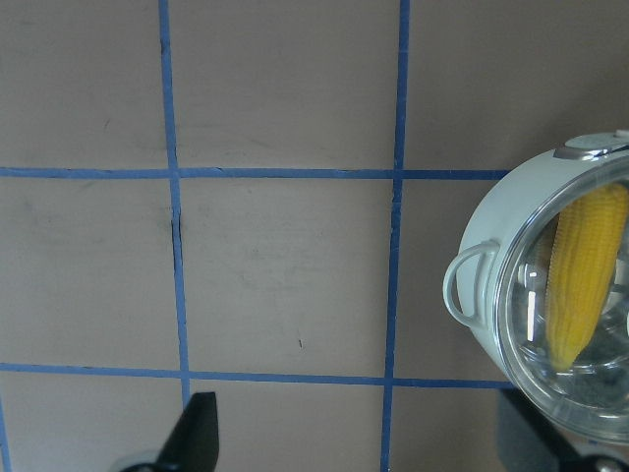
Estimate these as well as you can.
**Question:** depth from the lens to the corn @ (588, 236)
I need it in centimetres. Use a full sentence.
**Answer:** The z-distance from the camera to the corn is 39.0 cm.

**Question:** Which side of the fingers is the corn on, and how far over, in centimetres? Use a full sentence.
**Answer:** The left/right displacement of the corn relative to the tool tip is 22.0 cm right.

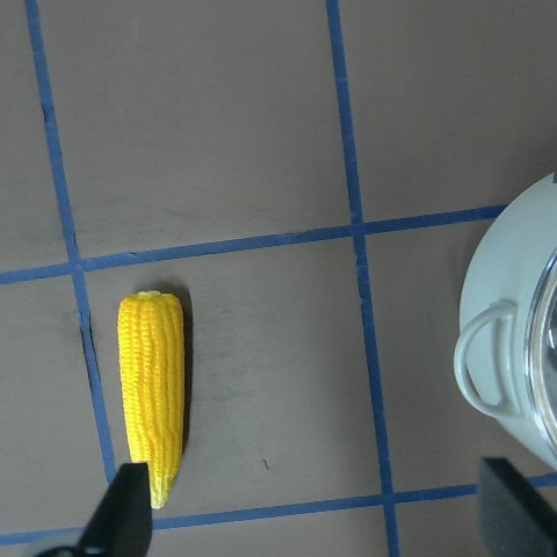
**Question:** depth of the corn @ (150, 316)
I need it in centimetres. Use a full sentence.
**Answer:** The z-distance from the camera to the corn is 41.6 cm.

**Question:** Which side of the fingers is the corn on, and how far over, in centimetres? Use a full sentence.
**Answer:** The left/right displacement of the corn relative to the tool tip is 10.4 cm left.

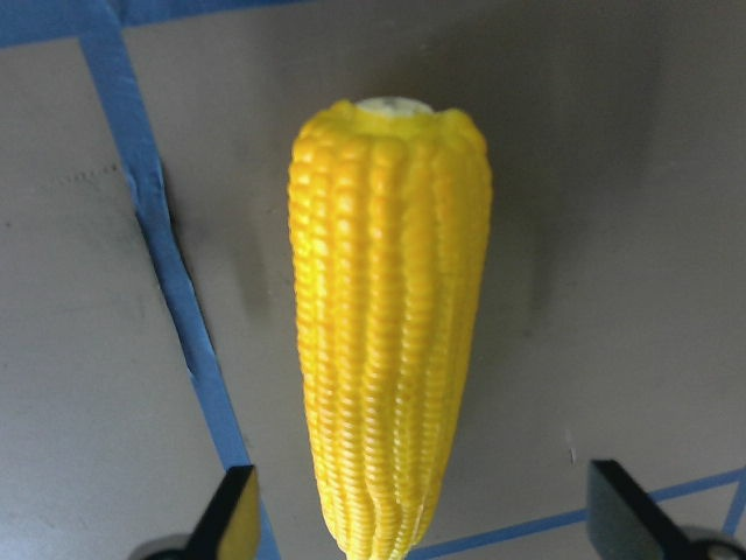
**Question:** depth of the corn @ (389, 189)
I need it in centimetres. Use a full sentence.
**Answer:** The z-distance from the camera to the corn is 11.7 cm.

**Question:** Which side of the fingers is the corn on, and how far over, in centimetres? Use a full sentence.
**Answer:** The left/right displacement of the corn relative to the tool tip is 0.9 cm left.

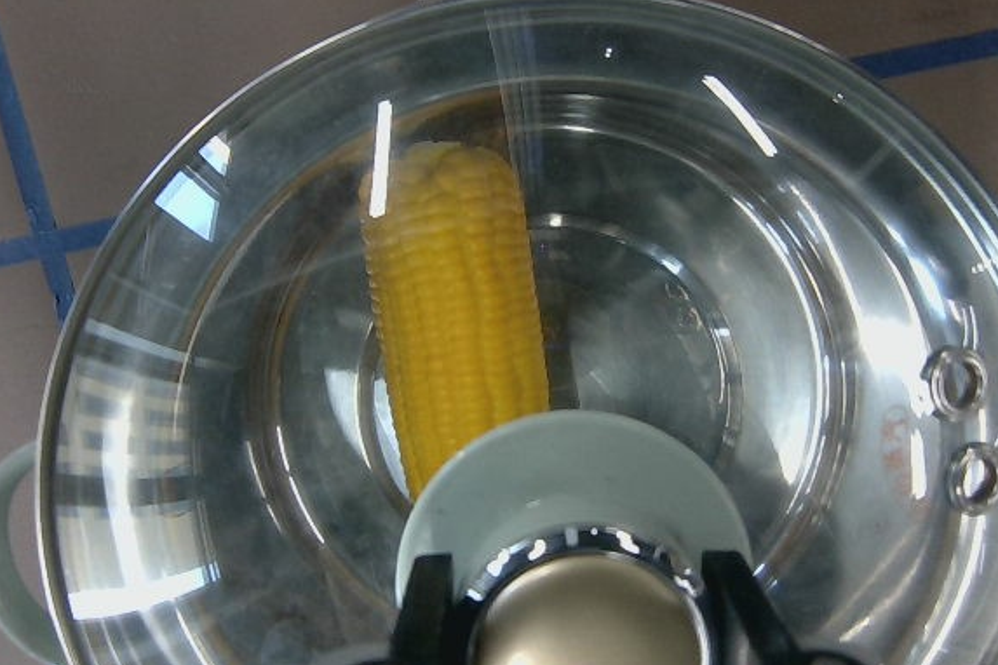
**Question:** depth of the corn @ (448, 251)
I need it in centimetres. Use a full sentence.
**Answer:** The z-distance from the camera to the corn is 22.5 cm.

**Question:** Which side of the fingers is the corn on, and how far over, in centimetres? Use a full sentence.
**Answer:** The left/right displacement of the corn relative to the tool tip is 3.1 cm left.

